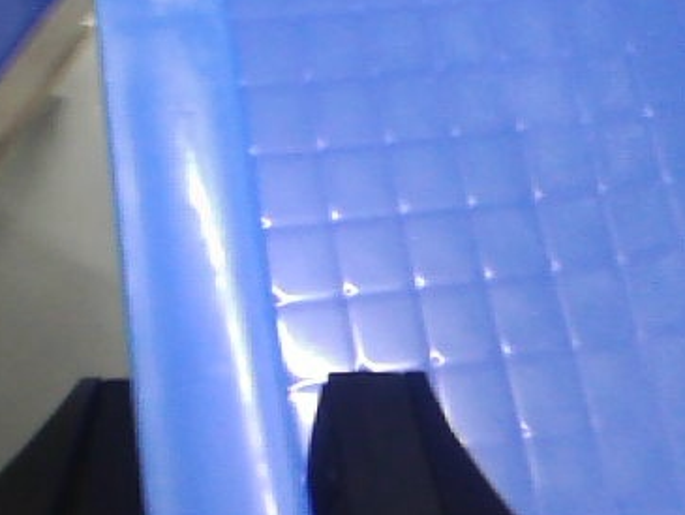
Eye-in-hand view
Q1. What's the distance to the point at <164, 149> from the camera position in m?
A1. 0.107

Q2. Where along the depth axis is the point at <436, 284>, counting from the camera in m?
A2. 0.272

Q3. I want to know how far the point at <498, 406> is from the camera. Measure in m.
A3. 0.268

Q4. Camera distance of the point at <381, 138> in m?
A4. 0.271

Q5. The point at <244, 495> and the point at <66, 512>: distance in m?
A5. 0.017

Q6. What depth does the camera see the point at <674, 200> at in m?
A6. 0.289

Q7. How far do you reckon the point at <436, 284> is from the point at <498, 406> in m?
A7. 0.037

